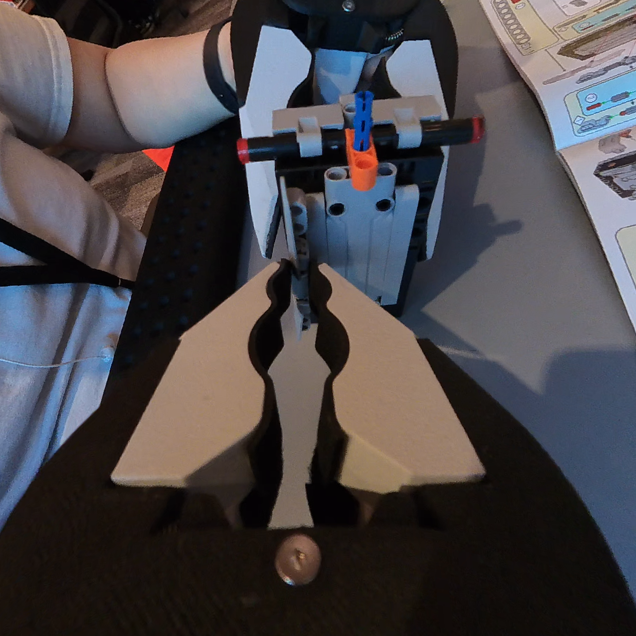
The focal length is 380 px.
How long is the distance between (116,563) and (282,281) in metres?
0.084

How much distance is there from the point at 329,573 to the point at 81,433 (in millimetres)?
52

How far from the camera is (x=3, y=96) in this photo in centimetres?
30.1

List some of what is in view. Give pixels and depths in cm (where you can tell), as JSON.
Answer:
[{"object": "assembly", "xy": [362, 235], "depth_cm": 14.1}, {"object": "thin grey beam", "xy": [301, 298]}, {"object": "axle", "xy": [440, 130], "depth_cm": 11.6}, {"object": "black perforated strip", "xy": [191, 225], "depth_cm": 30.4}]

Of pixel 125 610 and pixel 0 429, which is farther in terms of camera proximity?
pixel 0 429

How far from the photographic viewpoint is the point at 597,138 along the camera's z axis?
0.655ft

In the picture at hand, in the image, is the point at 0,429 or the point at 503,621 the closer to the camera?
the point at 503,621

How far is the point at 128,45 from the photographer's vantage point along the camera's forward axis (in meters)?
0.347

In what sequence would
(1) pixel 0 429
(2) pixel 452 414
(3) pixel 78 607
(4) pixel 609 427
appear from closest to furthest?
(3) pixel 78 607, (2) pixel 452 414, (4) pixel 609 427, (1) pixel 0 429

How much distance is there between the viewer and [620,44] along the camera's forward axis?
0.660ft

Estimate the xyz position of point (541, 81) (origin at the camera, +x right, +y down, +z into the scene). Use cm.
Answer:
(12.7, -13.7, 21.4)

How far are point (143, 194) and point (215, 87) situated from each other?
6.223 feet

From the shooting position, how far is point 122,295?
12.70 inches

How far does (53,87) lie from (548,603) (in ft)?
1.488

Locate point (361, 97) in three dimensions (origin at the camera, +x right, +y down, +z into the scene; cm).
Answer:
(1.2, -6.6, 10.8)

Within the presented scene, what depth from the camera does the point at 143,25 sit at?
2.939 metres

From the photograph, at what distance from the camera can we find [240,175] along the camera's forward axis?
1.042 ft

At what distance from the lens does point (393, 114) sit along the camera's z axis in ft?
0.392
